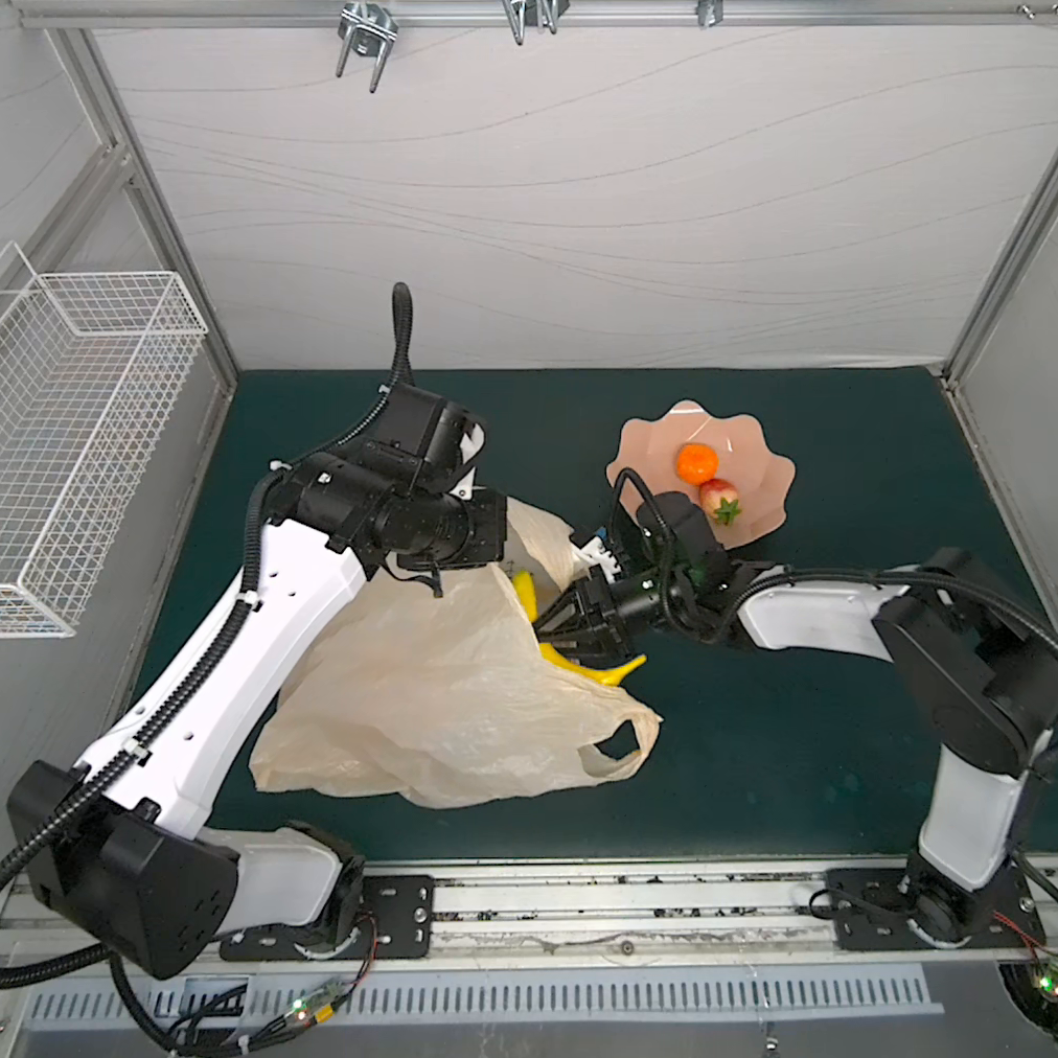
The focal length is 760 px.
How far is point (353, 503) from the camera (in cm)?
50.6
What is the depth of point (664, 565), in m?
0.753
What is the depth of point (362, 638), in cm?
79.0
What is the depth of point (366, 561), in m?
0.510
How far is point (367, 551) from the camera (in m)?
0.497
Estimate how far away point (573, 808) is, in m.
0.800
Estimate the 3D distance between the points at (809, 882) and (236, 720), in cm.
63.8
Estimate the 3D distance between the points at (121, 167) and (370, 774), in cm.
78.9
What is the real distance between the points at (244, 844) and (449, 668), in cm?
23.9
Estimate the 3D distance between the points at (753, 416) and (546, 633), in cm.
48.3
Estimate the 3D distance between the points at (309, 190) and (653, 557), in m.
0.677
